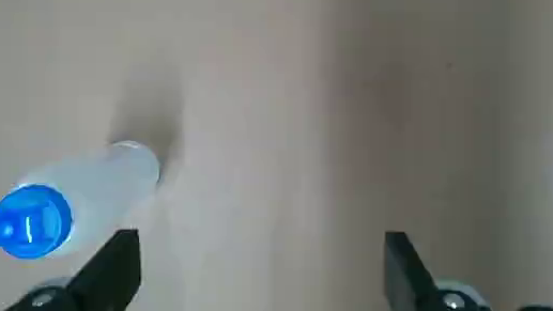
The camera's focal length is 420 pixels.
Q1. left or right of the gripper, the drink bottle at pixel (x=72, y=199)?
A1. left

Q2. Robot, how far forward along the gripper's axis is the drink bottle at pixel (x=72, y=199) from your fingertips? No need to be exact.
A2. 8 inches in the pointing direction.

